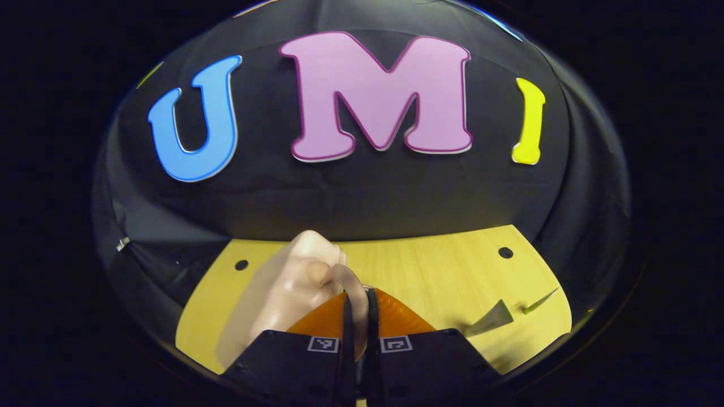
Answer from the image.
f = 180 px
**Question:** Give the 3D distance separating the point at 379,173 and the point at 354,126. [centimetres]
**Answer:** 12.1

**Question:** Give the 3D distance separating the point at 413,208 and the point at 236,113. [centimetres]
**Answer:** 47.2

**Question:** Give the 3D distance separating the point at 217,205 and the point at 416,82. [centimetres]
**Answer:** 59.3

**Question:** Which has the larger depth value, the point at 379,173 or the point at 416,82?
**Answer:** point at 379,173

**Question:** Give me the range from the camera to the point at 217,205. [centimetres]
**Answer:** 40.3

